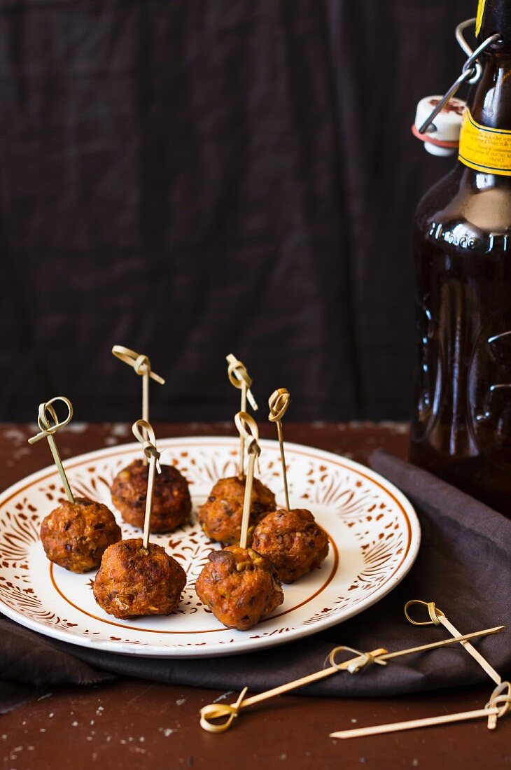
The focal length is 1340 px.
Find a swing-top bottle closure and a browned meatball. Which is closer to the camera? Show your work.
Swing-top bottle closure: at (447, 106), depth ≈ 66.3 cm
Browned meatball: at (138, 580), depth ≈ 56.8 cm
Depths: 56.8 < 66.3
Closer to the camera: browned meatball
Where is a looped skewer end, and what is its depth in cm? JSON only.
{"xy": [358, 661], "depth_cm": 54.4}
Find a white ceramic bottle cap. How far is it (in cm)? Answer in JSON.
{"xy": [440, 124], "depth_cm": 65.4}
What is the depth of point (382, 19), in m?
0.874
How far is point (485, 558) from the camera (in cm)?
62.1
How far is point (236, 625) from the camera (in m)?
0.561
